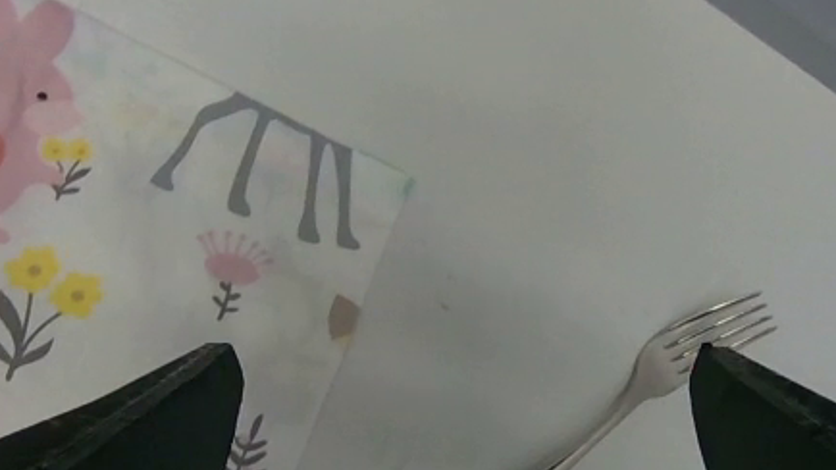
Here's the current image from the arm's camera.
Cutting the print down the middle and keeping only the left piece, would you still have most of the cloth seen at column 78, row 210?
Yes.
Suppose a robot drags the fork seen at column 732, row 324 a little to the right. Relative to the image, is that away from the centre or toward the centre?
Away from the centre.
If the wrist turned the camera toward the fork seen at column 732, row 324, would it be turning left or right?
Right.
